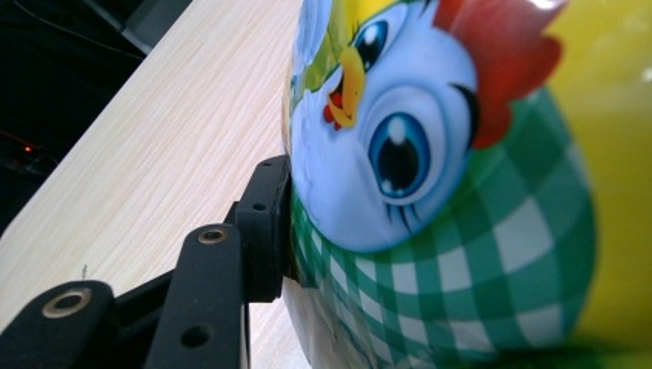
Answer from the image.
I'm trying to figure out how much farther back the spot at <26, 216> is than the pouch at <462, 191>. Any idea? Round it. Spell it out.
Thirty-five centimetres.

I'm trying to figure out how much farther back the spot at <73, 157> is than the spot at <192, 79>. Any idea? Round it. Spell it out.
Seven centimetres.

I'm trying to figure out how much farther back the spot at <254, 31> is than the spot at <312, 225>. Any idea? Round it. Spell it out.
Twenty-four centimetres.

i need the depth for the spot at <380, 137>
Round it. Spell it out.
Six centimetres.

